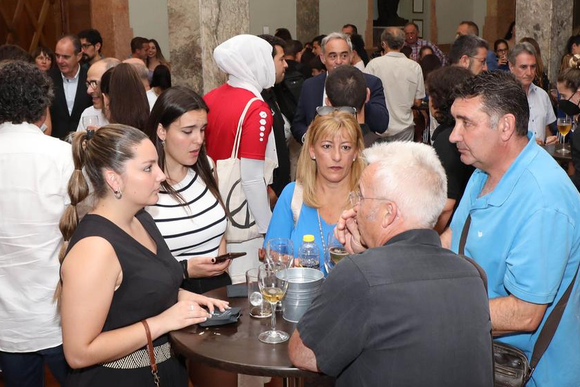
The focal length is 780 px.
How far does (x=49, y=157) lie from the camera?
283cm

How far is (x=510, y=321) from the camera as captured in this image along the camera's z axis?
2.21 meters

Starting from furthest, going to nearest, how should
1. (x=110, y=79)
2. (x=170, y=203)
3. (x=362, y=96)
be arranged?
(x=362, y=96) → (x=110, y=79) → (x=170, y=203)

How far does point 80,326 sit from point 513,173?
1.31 m

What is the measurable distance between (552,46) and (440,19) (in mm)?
5630

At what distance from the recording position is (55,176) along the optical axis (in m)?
2.85

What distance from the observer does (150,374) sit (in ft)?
7.11

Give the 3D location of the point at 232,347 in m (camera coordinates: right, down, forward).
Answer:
(-0.15, 0.41, 2.08)

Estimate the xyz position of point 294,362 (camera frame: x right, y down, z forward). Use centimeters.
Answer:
(1, 40, 185)

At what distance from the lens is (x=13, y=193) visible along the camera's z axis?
2828mm

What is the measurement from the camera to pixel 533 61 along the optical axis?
558 cm

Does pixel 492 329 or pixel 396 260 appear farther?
pixel 492 329

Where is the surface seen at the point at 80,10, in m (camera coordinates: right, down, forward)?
(-2.93, -2.58, 10.88)

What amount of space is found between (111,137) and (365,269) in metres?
0.83

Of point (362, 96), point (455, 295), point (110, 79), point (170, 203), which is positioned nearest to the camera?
point (455, 295)

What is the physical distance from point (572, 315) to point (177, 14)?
12.9 ft

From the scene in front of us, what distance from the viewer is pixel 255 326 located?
7.37 feet

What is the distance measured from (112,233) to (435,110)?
2.84 m

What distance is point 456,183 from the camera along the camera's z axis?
394 centimetres

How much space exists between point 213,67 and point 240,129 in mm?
1502

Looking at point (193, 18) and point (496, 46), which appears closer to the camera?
point (193, 18)

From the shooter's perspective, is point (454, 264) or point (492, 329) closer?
point (454, 264)

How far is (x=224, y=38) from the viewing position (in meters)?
5.48
